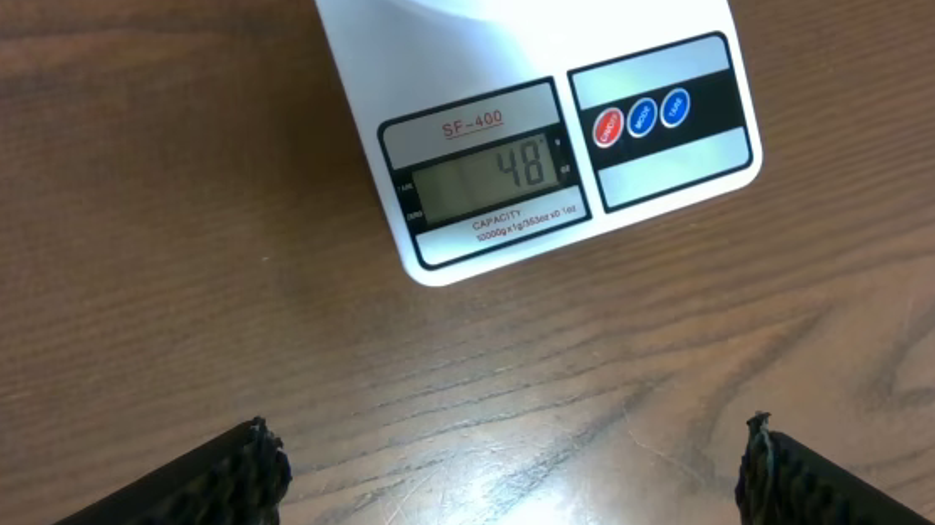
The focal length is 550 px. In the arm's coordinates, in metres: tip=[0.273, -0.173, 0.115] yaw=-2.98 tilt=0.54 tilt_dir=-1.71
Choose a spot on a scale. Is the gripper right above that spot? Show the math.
Scale: at (549, 84)
Going straight down, the gripper lands at: (459, 371)
Offset right in the image ~ 0.029 m
Offset up in the image ~ 0.108 m
Image right, in the arm's axes = (cos(yaw), sin(yaw)) = (cos(-2.98), sin(-2.98)) = (-0.987, -0.161)
Image up, in the arm's axes = (-sin(yaw), cos(yaw)) = (0.161, -0.987)
Move = offset right * image right + offset up * image up = 0.029 * (-0.987, -0.161) + 0.108 * (0.161, -0.987) = (-0.011, -0.111) m
New position = tip + move = (0.273, -0.173) + (-0.011, -0.111) = (0.262, -0.284) m
Distance to move = sqrt((-0.011)**2 + (-0.111)**2) = 0.112 m
Lined up (within 0.02 m)? 0.112 >= 0.02, so no
